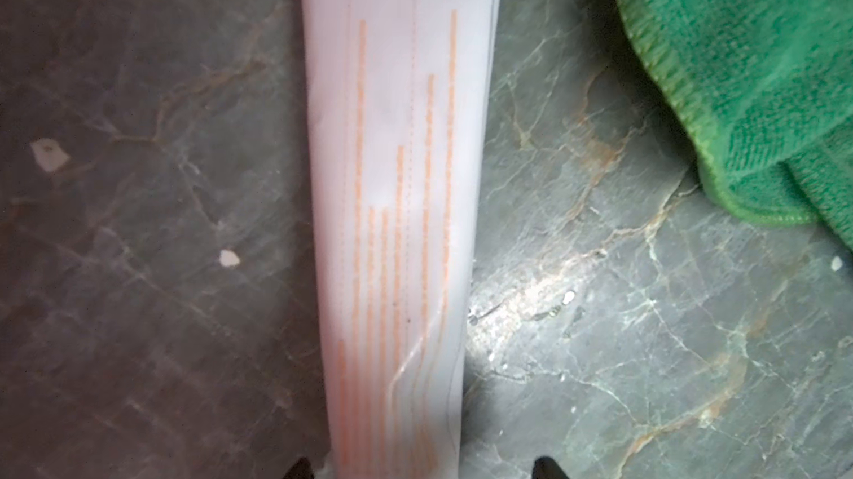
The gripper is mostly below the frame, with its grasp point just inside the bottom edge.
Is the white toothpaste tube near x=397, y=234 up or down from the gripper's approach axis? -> Up
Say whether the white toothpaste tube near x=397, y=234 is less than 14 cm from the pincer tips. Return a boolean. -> True
